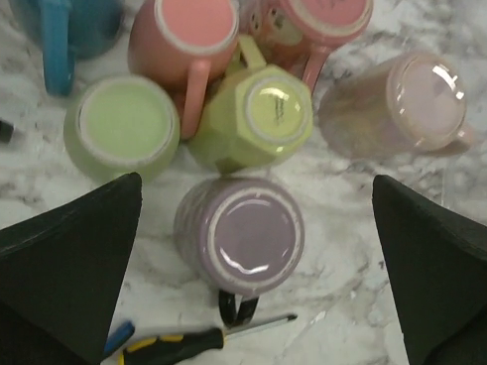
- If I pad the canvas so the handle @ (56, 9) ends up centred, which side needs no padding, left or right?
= right
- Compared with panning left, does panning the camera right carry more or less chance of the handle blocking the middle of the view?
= less
